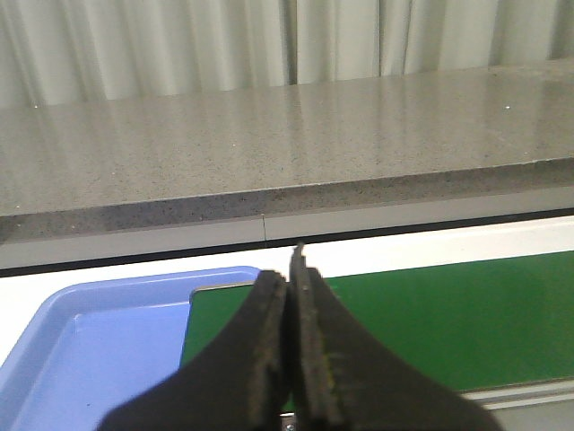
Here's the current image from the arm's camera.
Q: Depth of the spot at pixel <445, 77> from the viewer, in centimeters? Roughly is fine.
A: The camera is 112 cm from the spot at pixel <445, 77>.
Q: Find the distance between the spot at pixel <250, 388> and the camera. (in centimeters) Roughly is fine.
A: Somewhere near 7 cm.
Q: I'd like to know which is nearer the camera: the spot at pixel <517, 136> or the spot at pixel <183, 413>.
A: I'd say the spot at pixel <183, 413>.
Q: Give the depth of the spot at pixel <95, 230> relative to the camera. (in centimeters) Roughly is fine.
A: Around 60 cm.
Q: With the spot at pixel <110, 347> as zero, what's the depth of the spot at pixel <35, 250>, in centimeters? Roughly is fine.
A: Approximately 13 cm.
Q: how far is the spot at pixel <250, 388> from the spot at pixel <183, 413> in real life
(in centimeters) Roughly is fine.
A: ~1 cm
